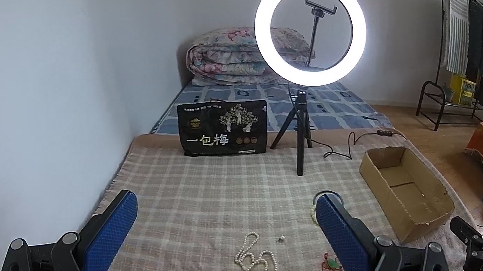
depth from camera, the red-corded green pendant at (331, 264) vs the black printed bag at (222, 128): closer
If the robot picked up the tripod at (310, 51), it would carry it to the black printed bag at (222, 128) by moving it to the left in the frame.
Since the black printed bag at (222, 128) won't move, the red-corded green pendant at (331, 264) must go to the left in the image to meet it.
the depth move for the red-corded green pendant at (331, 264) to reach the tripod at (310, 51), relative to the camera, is farther
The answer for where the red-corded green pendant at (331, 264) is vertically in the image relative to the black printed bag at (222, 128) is down.
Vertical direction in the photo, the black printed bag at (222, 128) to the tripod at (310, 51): up.
